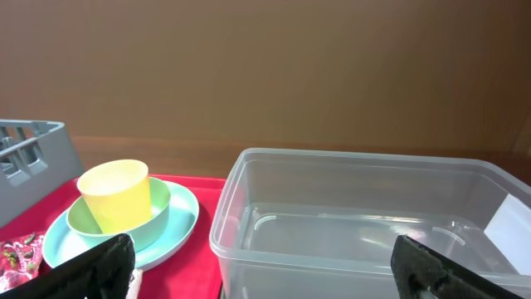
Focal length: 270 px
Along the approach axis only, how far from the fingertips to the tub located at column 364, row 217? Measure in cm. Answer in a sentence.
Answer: In the gripper's forward direction, the gap from the tips to the tub located at column 364, row 217 measures 23.6 centimetres.
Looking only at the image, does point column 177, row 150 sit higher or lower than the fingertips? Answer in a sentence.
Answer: In the image, point column 177, row 150 appears higher than the fingertips.
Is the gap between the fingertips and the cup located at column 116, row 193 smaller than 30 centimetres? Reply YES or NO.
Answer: YES
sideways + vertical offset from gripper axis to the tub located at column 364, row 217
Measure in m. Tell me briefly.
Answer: Shift 0.143 metres to the right and 0.176 metres down.
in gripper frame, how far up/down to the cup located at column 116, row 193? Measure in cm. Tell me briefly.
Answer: Shift 8.8 centimetres down.
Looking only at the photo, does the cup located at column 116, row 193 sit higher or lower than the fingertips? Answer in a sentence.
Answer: The cup located at column 116, row 193 is higher in the photo.
